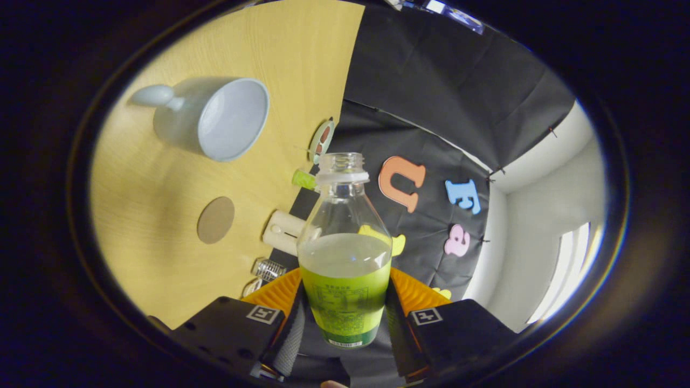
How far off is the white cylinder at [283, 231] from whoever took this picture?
19.2 in

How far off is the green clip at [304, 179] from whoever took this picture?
23.1 in

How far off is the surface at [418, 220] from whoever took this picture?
37.0 in

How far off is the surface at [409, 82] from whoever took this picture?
29.4 in

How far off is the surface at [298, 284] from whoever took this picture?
4.0 in

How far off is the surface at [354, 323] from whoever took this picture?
3.6 in

